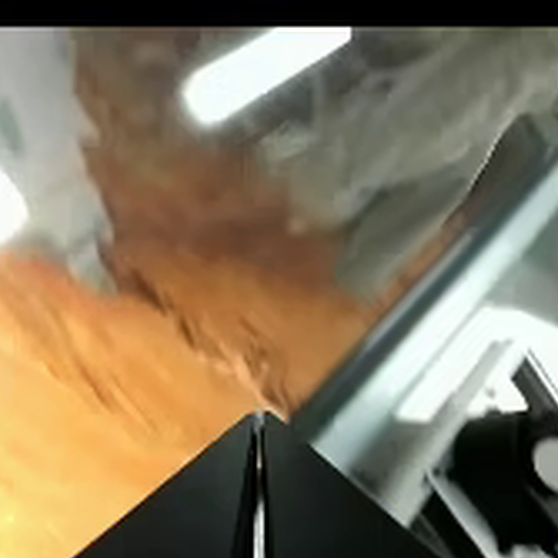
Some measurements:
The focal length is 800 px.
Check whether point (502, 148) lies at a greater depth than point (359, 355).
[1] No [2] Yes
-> 2
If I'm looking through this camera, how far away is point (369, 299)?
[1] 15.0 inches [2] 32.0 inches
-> 2
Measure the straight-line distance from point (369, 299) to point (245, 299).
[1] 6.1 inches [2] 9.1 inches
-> 1
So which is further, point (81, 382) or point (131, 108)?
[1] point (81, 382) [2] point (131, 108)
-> 2
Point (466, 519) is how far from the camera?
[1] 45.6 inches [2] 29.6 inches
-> 2
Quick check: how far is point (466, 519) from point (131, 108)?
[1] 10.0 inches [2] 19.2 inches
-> 2
